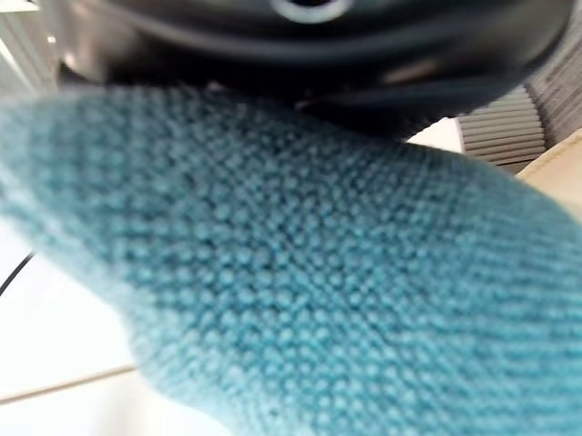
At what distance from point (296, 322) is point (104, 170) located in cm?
3.9

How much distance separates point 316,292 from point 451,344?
2.5 centimetres

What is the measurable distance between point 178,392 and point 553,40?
92 mm

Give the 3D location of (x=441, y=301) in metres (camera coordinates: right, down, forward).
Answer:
(0.025, 0.014, 0.049)

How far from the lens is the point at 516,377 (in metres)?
0.047

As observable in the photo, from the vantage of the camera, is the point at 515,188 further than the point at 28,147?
Yes

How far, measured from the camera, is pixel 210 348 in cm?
4.5

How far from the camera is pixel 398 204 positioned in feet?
0.174

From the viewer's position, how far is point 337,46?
45mm

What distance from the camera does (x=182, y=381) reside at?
0.166 ft

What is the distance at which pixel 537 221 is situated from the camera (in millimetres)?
59

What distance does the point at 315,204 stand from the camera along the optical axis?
5.0 centimetres

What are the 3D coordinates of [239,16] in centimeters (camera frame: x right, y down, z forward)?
(-0.8, -2.9, 3.9)

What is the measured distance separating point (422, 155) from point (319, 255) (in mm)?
31

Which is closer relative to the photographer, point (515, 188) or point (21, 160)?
point (21, 160)

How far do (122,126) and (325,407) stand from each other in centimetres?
5.8

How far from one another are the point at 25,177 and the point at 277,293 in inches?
1.62

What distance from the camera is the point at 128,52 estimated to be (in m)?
0.044

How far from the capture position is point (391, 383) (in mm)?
48

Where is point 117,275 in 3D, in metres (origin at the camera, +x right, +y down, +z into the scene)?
(-0.028, 0.008, 0.042)
